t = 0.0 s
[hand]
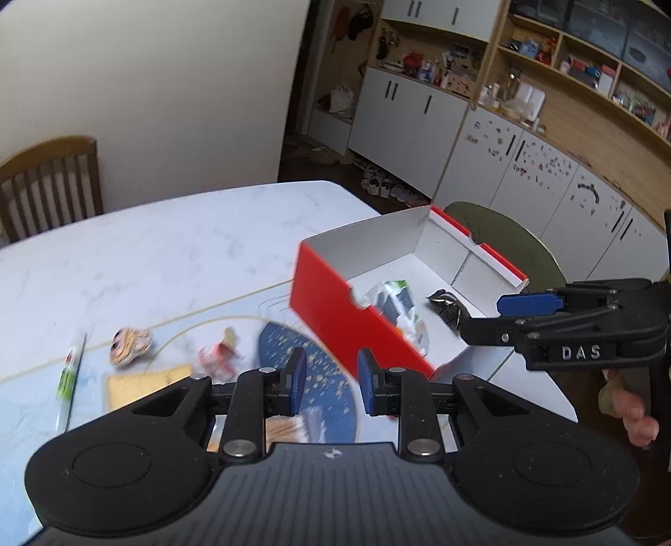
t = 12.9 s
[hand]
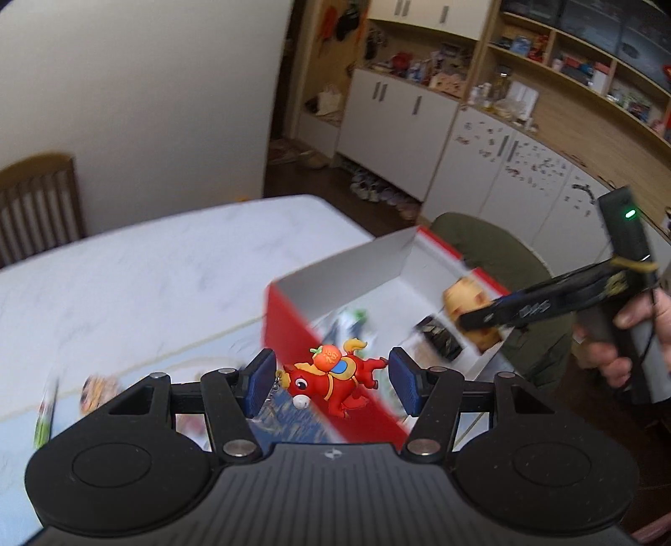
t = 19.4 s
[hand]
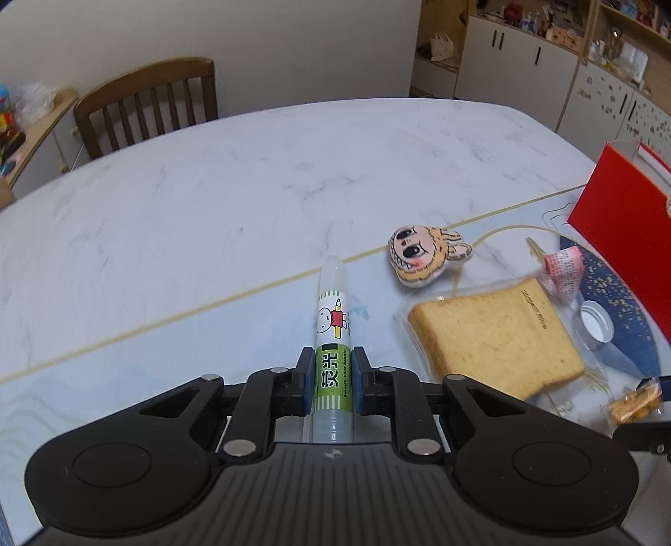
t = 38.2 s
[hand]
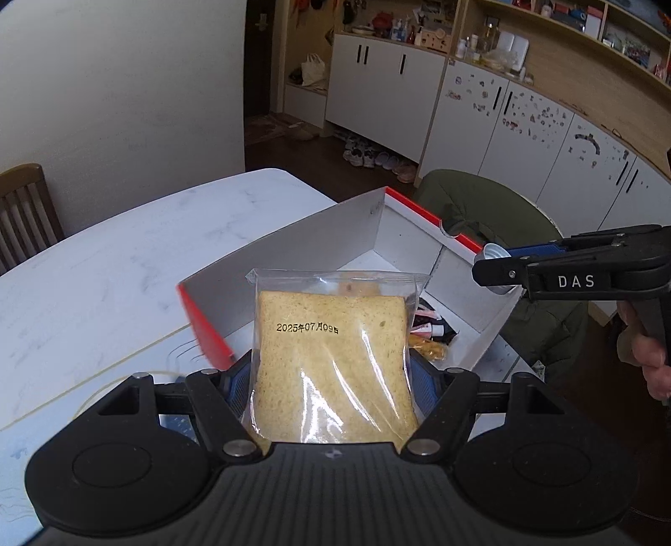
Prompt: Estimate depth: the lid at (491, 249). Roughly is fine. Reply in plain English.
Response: About 0.23 m.

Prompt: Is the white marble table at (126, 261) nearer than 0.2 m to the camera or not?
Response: No

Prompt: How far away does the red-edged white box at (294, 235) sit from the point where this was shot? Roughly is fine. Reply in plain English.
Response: It's roughly 0.32 m from the lens.

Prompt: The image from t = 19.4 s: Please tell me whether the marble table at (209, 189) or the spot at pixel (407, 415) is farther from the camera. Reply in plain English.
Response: Farther: the marble table at (209, 189)

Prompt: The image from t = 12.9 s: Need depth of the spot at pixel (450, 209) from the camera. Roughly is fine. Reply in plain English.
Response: Roughly 2.03 m.

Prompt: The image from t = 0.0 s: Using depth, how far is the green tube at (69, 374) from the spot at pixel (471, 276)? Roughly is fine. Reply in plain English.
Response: I'd say 0.60 m.

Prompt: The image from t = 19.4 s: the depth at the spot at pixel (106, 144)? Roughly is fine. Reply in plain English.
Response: Approximately 0.74 m.

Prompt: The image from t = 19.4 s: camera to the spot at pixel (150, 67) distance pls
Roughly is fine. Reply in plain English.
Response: Maybe 0.64 m.

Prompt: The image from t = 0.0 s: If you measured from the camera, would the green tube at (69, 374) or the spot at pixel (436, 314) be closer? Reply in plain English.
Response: Looks like the green tube at (69, 374).

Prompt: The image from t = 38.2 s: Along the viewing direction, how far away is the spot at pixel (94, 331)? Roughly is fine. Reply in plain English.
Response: Looks like 0.31 m.

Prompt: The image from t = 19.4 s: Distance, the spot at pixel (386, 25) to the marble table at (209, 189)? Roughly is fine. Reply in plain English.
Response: That's roughly 1.15 m.

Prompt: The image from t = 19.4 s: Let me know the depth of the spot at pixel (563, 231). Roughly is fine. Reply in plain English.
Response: Looks like 0.27 m.

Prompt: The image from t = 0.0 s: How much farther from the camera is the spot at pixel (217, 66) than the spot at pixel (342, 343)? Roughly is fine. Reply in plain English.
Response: 0.59 m more distance.

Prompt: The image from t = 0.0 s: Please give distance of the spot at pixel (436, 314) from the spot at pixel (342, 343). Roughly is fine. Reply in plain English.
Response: Looks like 0.19 m.

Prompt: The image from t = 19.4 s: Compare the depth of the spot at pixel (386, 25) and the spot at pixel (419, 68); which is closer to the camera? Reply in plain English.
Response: The spot at pixel (386, 25) is the nearer one.

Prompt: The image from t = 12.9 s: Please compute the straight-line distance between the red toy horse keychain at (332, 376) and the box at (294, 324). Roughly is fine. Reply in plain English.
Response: They're about 0.16 m apart.

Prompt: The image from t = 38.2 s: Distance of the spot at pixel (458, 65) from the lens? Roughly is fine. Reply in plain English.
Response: 1.43 m.

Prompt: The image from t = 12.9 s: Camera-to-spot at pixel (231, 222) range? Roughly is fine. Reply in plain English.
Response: It's about 0.57 m away.

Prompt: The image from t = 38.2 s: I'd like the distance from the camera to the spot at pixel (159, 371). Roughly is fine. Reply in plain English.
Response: Looks like 0.30 m.

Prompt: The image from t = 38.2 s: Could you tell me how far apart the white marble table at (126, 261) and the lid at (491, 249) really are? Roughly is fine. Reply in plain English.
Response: About 0.47 m, straight-line.

